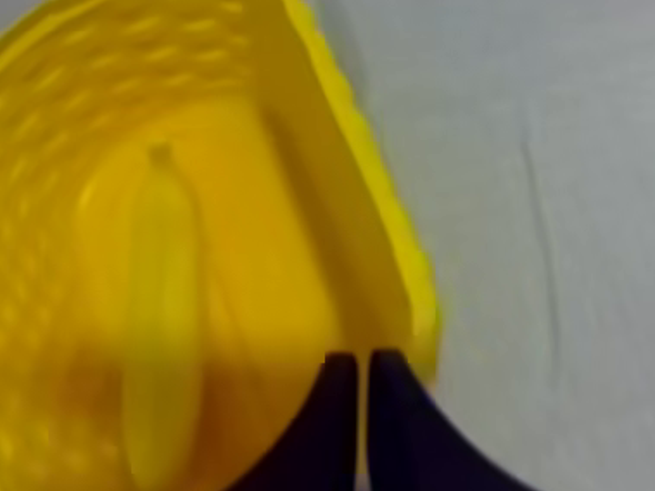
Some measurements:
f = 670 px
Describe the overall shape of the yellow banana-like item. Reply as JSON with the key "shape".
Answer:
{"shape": "long and narrow"}
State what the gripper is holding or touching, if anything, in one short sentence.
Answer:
The gripper does not appear to be holding anything.
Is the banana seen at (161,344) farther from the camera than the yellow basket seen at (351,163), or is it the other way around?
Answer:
the banana
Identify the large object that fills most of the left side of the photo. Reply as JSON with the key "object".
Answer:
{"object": "yellow basket"}
